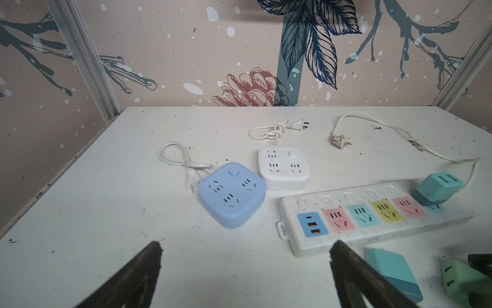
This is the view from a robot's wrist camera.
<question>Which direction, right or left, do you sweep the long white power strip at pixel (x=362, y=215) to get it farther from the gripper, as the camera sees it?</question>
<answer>right</answer>
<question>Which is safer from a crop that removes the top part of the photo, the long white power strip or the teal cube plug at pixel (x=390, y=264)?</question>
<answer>the teal cube plug</answer>
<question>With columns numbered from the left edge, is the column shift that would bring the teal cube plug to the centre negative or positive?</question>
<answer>negative</answer>
